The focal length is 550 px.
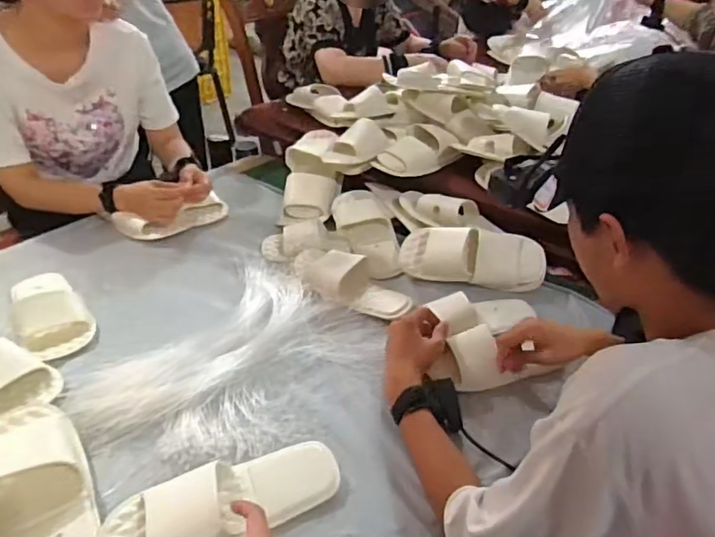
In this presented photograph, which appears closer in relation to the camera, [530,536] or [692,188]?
[692,188]

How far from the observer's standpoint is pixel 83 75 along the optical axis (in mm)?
1120

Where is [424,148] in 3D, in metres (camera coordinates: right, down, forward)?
(0.132, -0.227, 1.033)

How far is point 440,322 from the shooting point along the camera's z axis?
799mm

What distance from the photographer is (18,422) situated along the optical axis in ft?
2.344

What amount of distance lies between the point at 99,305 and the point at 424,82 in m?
0.721

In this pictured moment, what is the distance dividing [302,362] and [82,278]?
413 millimetres

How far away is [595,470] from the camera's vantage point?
1.361 feet

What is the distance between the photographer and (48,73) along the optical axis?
43.00 inches

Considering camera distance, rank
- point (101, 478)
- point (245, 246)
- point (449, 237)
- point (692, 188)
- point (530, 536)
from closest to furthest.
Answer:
point (692, 188)
point (530, 536)
point (101, 478)
point (449, 237)
point (245, 246)

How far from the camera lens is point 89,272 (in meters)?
0.971

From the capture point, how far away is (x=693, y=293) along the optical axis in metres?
0.444

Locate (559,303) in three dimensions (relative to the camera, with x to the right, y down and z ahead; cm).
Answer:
(34.0, 5.9, 88.3)

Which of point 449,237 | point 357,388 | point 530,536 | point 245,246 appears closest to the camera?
point 530,536

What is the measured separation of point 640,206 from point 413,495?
16.29 inches

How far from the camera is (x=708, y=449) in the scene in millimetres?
379

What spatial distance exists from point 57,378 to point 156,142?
622 mm

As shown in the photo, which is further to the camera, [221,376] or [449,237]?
[449,237]

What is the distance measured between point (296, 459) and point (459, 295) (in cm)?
33.9

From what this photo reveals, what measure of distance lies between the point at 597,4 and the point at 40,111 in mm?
1293

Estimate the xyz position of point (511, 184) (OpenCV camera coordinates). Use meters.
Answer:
(0.166, -0.090, 0.572)

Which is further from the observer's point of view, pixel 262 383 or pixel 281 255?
pixel 281 255

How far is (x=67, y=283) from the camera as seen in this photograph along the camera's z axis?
3.084 feet
